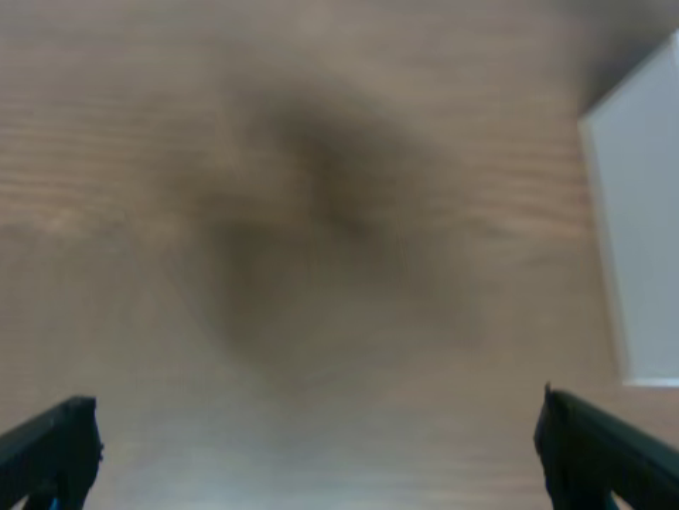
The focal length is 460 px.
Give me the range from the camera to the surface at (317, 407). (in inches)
The camera is 10.5 in from the surface at (317, 407).
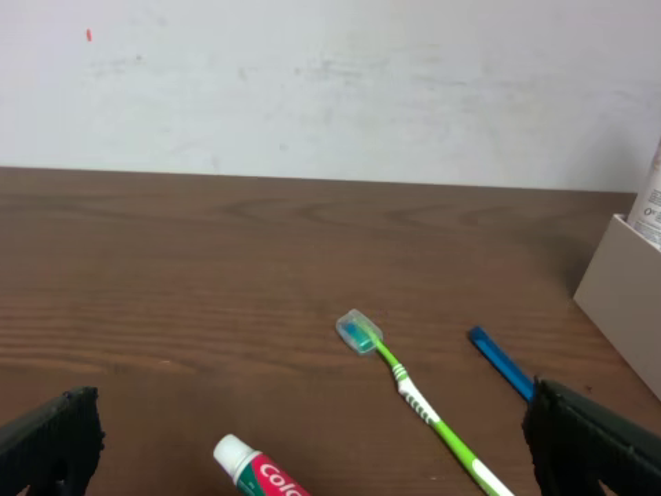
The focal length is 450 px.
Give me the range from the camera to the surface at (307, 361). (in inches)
The camera is 13.0 in from the surface at (307, 361).
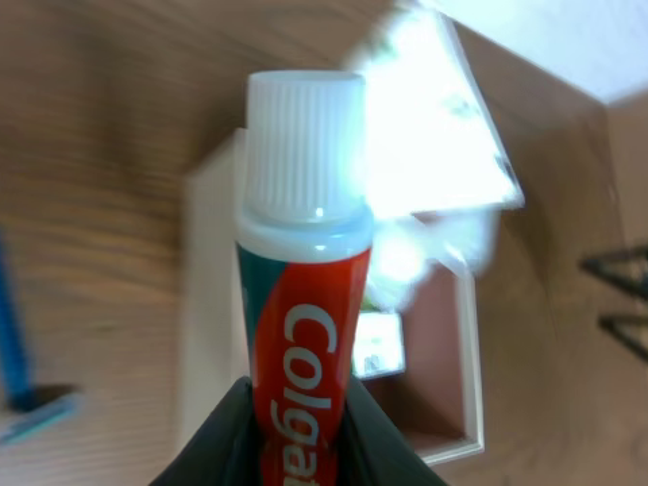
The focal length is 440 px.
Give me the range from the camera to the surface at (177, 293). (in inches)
The camera is 11.5 in from the surface at (177, 293).
